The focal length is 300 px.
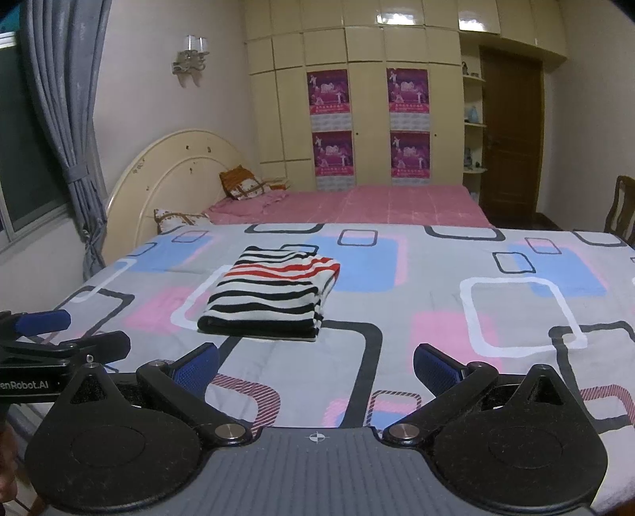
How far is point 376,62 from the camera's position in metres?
2.204

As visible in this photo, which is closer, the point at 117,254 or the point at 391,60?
the point at 117,254

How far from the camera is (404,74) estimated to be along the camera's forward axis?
7.281 ft

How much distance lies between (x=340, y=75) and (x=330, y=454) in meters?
2.987

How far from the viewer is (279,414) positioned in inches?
14.02

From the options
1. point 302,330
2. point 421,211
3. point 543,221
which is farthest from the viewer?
point 543,221

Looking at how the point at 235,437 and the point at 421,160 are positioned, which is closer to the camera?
the point at 235,437

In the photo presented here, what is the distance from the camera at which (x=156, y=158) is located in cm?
145.8

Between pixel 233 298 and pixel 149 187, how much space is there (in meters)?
1.327

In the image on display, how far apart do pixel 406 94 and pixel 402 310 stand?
2.597m

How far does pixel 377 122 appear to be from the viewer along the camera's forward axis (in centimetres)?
252.5

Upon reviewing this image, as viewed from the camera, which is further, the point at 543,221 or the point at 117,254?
the point at 543,221

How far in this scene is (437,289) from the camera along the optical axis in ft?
1.901

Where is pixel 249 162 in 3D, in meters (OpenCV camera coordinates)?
(-0.665, -1.092, 2.678)

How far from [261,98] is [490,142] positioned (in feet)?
8.309

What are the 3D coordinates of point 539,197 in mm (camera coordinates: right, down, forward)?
(2777, -977, 2863)

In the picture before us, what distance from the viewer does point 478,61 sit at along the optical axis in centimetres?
224.5

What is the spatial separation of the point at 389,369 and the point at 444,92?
281.8 cm

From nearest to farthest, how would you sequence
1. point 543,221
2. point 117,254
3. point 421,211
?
point 117,254 → point 421,211 → point 543,221

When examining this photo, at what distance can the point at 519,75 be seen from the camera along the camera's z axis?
7.177ft

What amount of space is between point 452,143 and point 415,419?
3040mm

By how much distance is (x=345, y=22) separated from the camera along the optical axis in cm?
202.0

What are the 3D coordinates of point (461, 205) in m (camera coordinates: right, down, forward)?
(0.953, -0.463, 1.776)
